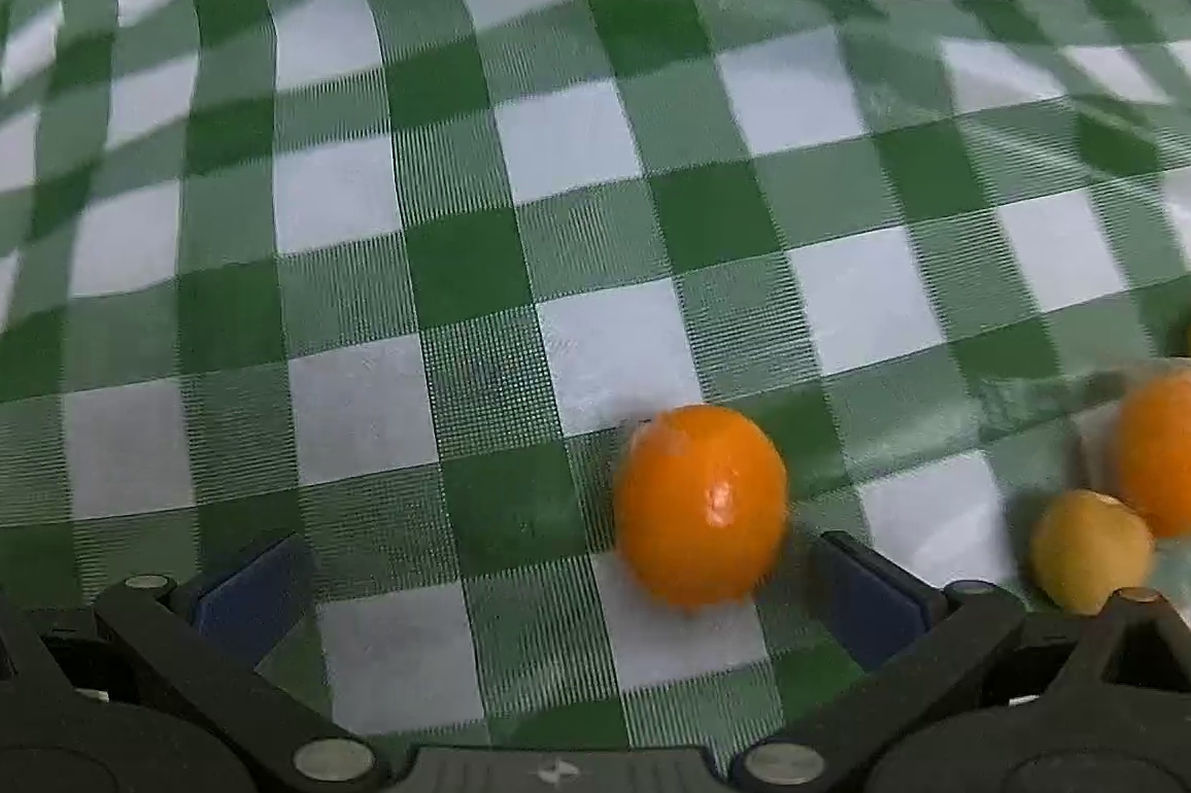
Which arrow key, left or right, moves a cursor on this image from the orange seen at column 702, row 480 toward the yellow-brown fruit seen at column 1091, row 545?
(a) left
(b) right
b
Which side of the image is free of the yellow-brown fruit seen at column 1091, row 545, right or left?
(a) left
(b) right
a
